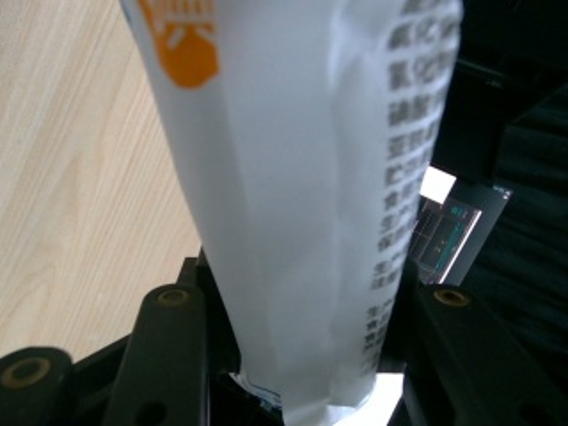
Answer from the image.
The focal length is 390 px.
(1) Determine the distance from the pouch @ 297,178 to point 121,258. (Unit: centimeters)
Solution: 29.8
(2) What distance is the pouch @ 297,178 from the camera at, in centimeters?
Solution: 5.3
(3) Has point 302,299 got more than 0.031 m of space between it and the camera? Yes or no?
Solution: Yes.
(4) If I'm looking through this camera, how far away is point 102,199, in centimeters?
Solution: 25.6
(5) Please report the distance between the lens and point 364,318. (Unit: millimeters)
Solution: 73
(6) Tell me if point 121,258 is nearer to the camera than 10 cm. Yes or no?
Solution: No.
